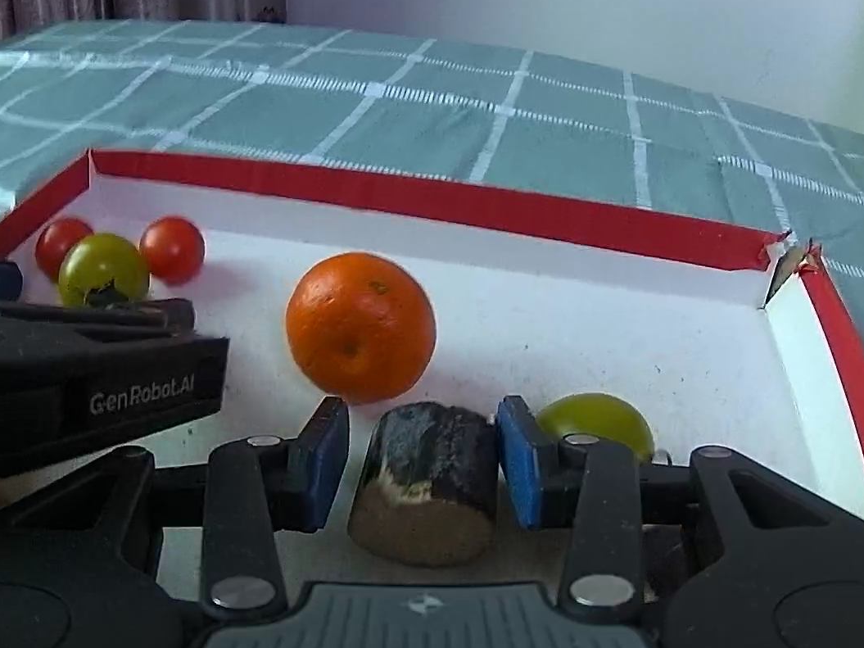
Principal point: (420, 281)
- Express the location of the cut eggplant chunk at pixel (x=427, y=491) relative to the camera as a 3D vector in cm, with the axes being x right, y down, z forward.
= (0.1, 4.4, 11.4)
